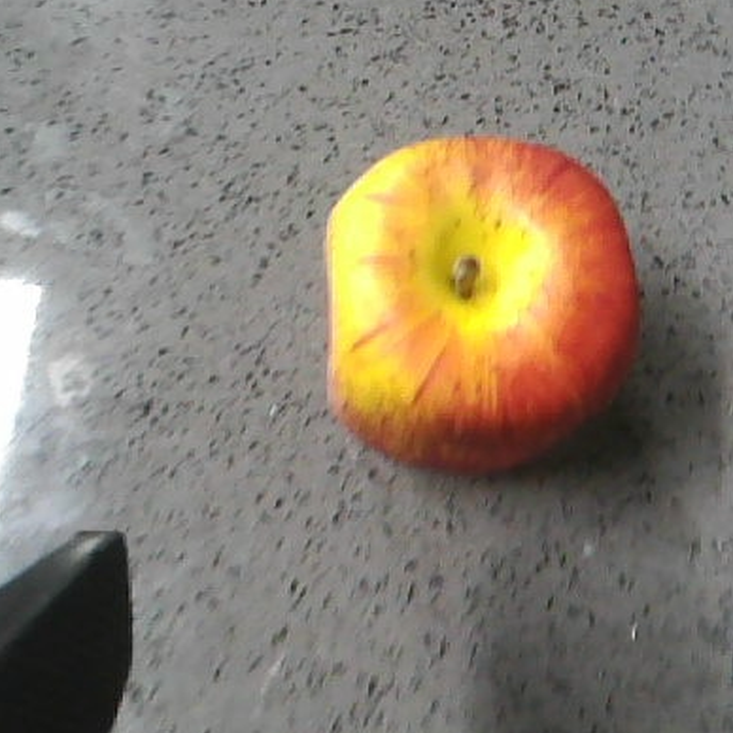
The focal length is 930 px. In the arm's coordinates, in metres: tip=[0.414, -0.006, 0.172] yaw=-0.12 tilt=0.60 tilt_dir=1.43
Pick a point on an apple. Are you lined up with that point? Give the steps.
Apple: pixel (486, 288)
Spot straight below the gripper: (428, 593)
Error right in the image ≈ 0.010 m
Error up in the image ≈ 0.061 m
Image right, in the arm's axes = (cos(yaw), sin(yaw)) = (cos(-0.12), sin(-0.12)) = (0.993, -0.120)
Image up, in the arm's axes = (-sin(yaw), cos(yaw)) = (0.120, 0.993)
Move = error right × image right + error up × image up = 0.010 × (0.993, -0.120) + 0.061 × (0.120, 0.993) = (0.017, 0.059) m
Target = tip + move = (0.414, -0.006) + (0.017, 0.059) = (0.431, 0.053) m
Distance to move = √(0.017² + 0.059²) = 0.061 m
Lined up (within 0.02 m)? 0.061 ≥ 0.02, so no
